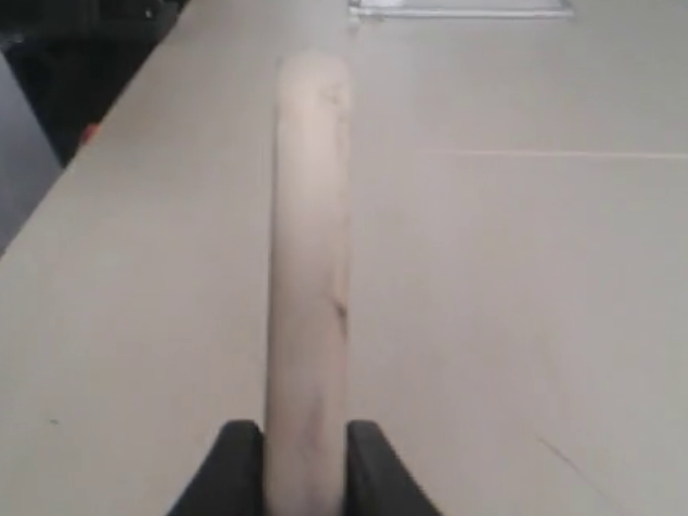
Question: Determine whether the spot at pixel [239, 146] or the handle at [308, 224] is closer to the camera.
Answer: The handle at [308, 224].

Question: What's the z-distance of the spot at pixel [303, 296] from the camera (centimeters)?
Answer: 9.7 cm.

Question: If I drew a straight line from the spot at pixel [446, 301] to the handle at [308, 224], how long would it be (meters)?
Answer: 0.420 m.

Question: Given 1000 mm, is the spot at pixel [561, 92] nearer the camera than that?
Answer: Yep.

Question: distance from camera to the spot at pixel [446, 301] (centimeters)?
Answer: 51.2 cm.

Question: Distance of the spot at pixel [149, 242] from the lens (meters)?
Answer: 0.570 m.

